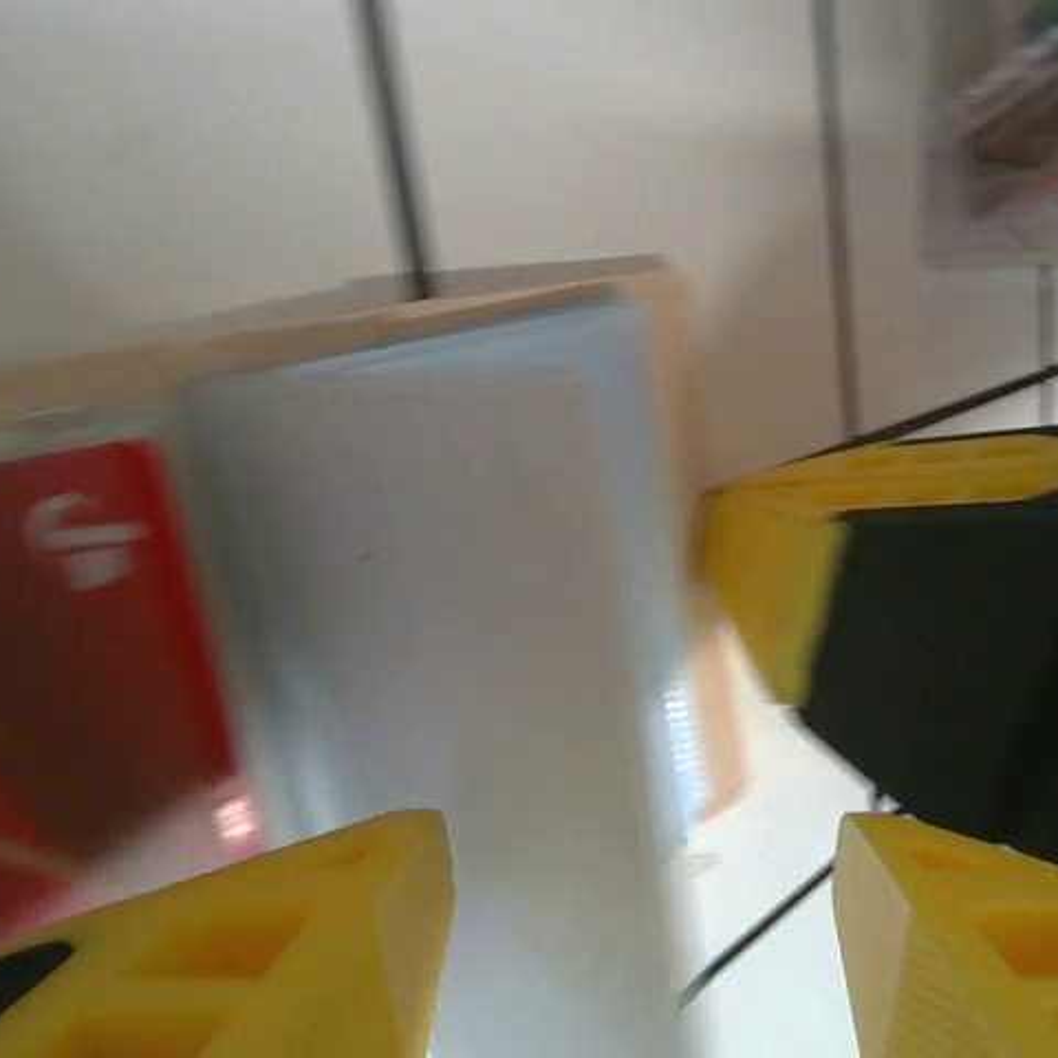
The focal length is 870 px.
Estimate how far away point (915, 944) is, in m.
0.069
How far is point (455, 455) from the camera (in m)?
0.121
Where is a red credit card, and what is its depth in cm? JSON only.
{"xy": [78, 721], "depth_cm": 9.4}
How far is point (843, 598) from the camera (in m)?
0.128
